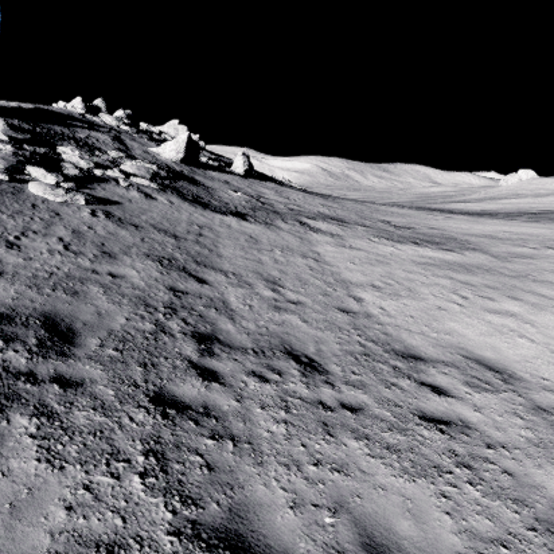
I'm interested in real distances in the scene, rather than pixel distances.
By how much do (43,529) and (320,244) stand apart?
13776mm

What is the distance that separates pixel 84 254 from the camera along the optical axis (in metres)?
10.2

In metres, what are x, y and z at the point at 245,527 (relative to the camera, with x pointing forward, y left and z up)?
(4.33, 0.32, -2.56)

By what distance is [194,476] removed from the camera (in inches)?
189

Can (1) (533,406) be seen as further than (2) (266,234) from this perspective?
No

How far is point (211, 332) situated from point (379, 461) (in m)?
3.91

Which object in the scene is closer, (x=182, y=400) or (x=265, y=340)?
(x=182, y=400)

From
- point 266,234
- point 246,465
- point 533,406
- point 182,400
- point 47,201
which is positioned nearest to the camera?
point 246,465

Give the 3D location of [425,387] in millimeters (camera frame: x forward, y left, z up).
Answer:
(7751, -2704, -2023)

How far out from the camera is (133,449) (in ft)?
16.3

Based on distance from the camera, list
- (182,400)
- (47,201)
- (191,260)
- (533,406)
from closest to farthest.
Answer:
(182,400), (533,406), (191,260), (47,201)

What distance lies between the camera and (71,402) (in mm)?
5441

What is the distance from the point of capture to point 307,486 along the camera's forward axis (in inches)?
199

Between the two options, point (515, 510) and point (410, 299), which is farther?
point (410, 299)

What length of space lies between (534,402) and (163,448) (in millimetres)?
6635

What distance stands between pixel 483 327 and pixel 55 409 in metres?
9.47

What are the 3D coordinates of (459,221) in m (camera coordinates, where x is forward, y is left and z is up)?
(26.54, -11.27, 3.42)

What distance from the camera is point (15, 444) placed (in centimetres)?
463

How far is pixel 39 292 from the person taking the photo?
26.3 feet

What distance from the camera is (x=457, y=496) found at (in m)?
5.31

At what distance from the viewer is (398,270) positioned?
14248 mm

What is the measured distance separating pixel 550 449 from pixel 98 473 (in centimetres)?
645

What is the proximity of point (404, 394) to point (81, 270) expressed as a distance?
708 cm
